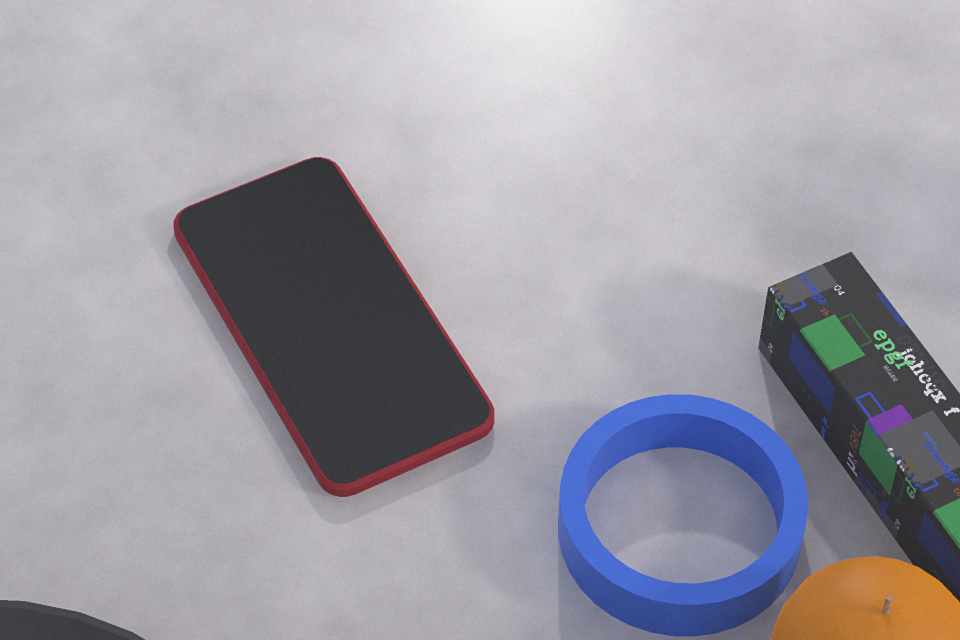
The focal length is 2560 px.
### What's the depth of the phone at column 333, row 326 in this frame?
1.035 m from the camera.

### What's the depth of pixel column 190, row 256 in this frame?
Approximately 1.057 m.

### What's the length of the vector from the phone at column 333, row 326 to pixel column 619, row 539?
Around 0.148 m.

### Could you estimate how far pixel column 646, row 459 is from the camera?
1.008 m or so.

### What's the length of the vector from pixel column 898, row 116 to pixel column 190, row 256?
Straight line: 0.313 m.

